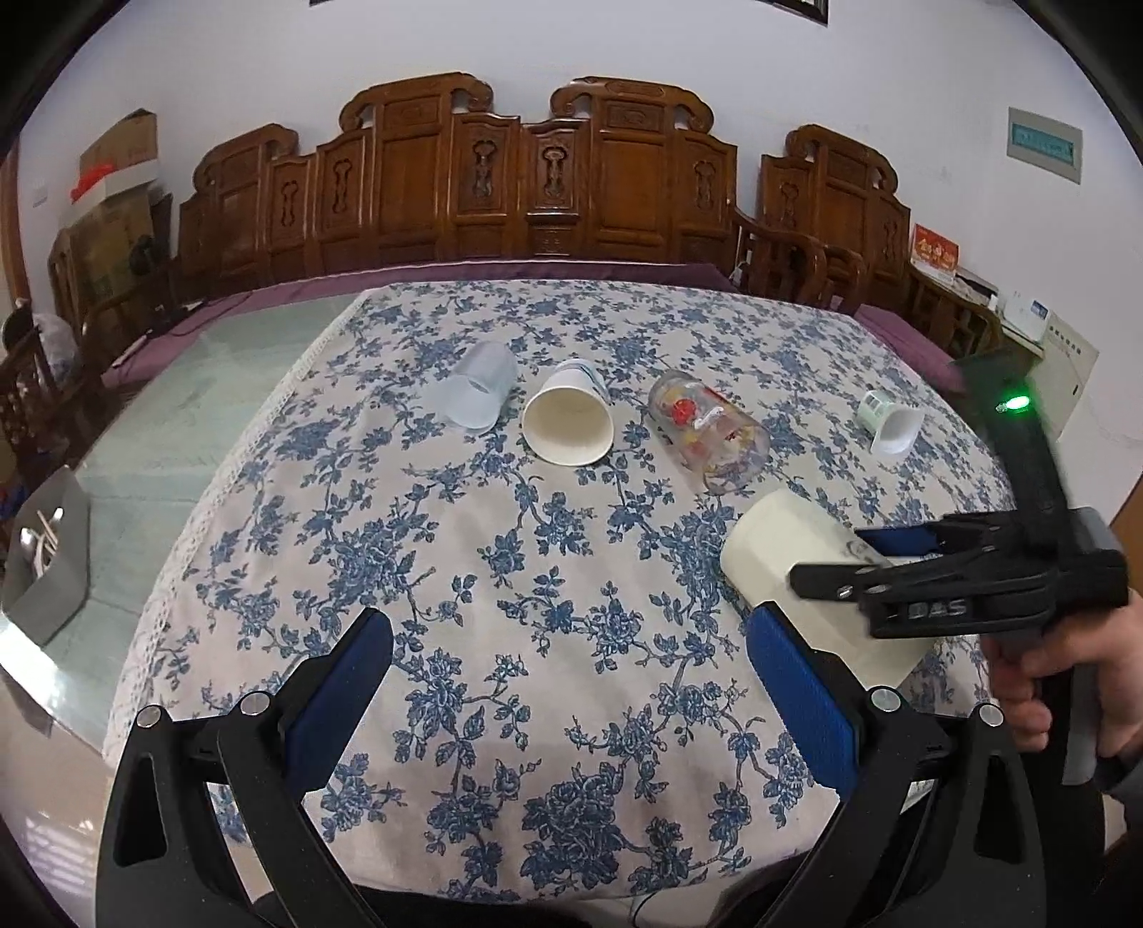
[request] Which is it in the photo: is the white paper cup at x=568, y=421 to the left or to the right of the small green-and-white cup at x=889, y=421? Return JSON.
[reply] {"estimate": "left"}
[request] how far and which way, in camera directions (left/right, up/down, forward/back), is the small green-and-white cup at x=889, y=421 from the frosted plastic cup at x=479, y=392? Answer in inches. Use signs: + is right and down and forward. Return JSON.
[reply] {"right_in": 16.4, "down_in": 0.4, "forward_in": 0.5}
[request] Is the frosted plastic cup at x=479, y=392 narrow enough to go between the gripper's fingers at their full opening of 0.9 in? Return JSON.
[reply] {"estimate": false}
